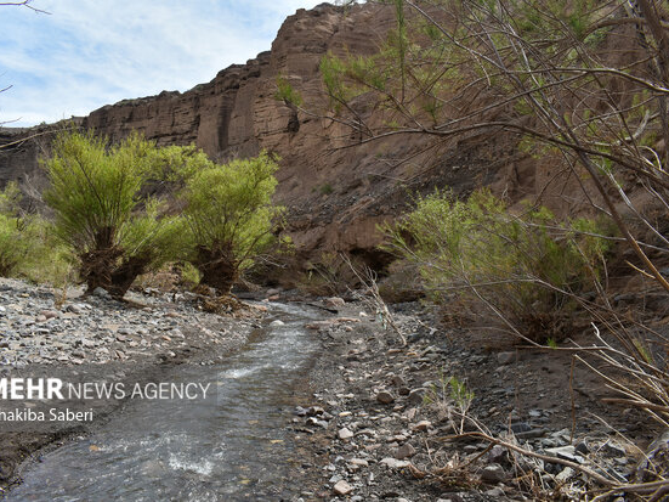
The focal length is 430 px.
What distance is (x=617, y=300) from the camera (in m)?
3.73

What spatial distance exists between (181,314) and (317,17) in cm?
2905

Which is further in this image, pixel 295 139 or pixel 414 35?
pixel 295 139

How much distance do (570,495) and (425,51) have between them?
6.86ft

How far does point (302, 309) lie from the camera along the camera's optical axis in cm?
1222

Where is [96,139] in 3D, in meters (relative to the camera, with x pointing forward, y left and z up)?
(8.32, 4.71, 2.21)

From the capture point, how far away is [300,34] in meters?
30.0

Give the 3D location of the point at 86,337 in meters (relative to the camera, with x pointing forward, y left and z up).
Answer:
(5.22, 3.07, -1.07)

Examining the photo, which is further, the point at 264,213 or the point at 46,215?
the point at 46,215

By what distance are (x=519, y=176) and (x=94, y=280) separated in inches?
442

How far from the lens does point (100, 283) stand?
812cm

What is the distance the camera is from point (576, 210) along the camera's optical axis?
6.16 meters

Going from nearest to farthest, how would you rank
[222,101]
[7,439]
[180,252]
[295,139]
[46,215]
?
[7,439], [180,252], [46,215], [295,139], [222,101]

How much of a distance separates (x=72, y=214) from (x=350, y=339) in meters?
5.59

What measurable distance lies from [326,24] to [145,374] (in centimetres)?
3057

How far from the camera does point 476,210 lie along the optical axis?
5.31 m

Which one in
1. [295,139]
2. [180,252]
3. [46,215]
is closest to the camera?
[180,252]

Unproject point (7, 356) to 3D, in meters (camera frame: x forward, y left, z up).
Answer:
(4.08, 3.18, -1.03)

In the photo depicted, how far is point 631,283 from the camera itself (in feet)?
12.9

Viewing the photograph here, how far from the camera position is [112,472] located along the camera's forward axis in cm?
269

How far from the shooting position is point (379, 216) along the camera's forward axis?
1625 centimetres

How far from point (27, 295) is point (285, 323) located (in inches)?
190

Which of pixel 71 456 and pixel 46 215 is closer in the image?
pixel 71 456
